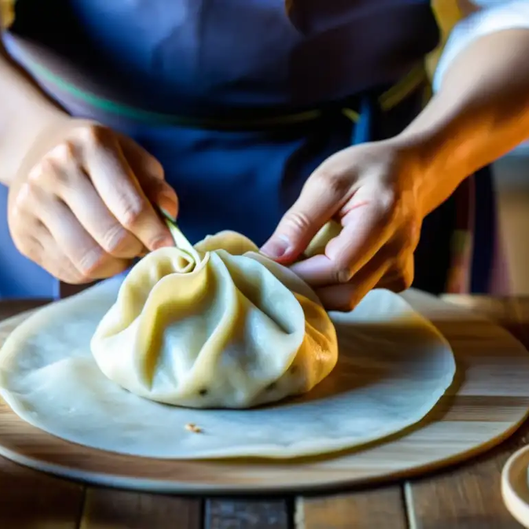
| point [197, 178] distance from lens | 936 millimeters |
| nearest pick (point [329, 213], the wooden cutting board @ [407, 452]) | the wooden cutting board @ [407, 452] |
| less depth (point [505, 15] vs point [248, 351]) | point [248, 351] |
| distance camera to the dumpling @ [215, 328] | 761 millimeters |
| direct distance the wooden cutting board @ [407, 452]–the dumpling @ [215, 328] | 136 millimeters |
